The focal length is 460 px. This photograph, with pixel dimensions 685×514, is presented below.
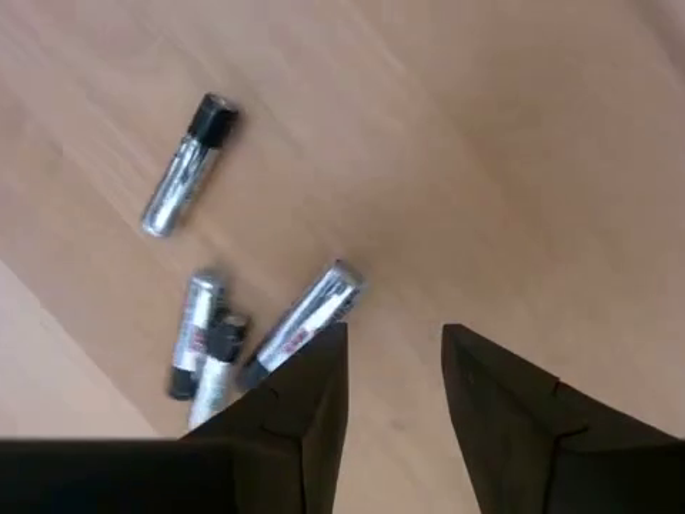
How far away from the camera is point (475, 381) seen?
8.5 cm

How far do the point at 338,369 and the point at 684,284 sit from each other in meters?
0.09

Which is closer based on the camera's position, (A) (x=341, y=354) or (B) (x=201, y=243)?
(A) (x=341, y=354)

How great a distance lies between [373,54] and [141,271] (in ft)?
0.31

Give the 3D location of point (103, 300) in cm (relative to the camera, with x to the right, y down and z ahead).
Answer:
(-7.8, 1.4, 15.4)

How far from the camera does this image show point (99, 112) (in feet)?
0.46

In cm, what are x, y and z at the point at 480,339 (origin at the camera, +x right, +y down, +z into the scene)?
(2.8, 1.7, 9.2)

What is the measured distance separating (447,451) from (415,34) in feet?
0.39

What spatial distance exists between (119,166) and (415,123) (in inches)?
3.50

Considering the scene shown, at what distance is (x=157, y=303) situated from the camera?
149mm

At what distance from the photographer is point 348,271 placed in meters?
0.13

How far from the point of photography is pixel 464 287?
12.5cm

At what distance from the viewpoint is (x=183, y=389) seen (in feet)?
0.48

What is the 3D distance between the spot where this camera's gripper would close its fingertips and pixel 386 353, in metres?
0.03

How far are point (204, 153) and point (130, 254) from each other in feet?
0.15

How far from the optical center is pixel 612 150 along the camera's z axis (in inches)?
4.30

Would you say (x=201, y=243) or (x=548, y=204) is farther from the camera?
(x=201, y=243)

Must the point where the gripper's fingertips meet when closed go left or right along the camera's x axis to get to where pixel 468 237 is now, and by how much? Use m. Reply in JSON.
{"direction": "right", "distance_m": 0.019}

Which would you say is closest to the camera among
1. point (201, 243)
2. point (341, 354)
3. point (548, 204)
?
point (341, 354)

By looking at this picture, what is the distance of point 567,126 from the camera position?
11.0cm

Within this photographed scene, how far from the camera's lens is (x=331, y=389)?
7.3 cm

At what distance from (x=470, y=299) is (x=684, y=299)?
54 mm

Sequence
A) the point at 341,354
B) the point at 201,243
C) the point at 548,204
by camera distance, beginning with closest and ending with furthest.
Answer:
the point at 341,354
the point at 548,204
the point at 201,243

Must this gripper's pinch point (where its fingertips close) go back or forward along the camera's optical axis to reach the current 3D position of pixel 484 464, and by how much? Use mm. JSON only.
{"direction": "back", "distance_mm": 27}

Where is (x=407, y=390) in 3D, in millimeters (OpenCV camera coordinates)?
(19, 40, 136)

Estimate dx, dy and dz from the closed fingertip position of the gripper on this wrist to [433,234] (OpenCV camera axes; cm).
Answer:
(0.9, -2.6, 1.5)

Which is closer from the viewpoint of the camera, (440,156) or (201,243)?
(440,156)
